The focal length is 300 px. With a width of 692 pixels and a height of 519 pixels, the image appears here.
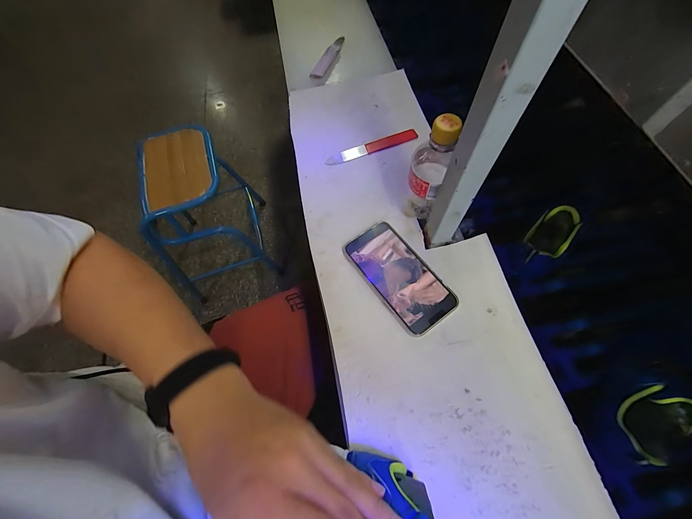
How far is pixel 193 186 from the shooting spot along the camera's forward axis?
1005mm

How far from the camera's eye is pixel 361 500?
0.210m

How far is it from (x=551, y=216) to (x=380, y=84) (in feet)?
1.306

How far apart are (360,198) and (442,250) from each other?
15.2 cm

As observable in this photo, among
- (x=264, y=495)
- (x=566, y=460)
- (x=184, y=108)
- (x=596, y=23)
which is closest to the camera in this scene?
(x=264, y=495)

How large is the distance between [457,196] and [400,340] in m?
0.190

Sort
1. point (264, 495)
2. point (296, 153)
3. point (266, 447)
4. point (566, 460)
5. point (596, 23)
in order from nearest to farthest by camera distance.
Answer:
point (264, 495), point (266, 447), point (596, 23), point (566, 460), point (296, 153)

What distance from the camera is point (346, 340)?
1.263 ft

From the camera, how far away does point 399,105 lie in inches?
22.01

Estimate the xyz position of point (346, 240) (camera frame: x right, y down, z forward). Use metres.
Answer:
(0.001, -0.029, 0.438)

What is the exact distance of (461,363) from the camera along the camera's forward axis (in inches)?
14.35

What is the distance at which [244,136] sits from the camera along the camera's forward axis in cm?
152.2

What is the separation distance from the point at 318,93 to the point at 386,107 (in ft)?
0.465

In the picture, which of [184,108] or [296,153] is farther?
[184,108]

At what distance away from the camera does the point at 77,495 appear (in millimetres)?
215

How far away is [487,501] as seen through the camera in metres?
0.308

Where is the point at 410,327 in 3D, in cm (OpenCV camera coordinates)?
(8.2, 8.7, 37.7)

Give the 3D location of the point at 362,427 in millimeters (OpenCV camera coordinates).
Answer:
(18, 192, 338)

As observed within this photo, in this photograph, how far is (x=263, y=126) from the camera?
1.509 meters

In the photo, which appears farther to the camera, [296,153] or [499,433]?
[296,153]

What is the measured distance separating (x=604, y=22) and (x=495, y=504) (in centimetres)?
45.2

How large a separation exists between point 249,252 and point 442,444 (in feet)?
3.559
